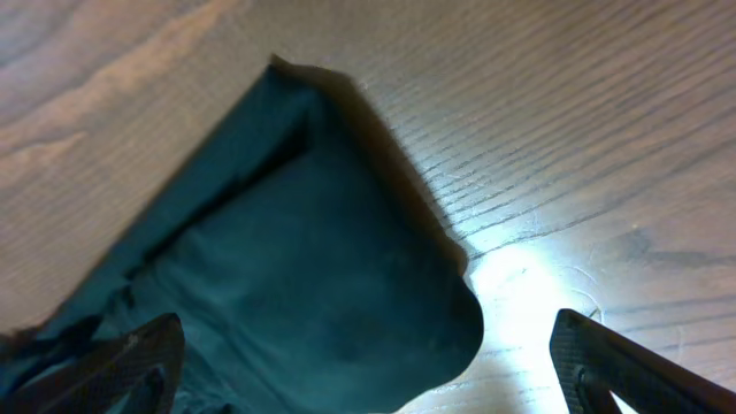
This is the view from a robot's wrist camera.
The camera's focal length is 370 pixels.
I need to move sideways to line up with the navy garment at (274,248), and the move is 48 millimeters left.
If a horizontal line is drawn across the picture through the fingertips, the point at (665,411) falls below it.
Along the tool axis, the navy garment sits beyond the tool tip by 96 millimeters.
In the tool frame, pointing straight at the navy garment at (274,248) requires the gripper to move down.
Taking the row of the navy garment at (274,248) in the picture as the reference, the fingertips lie below it.
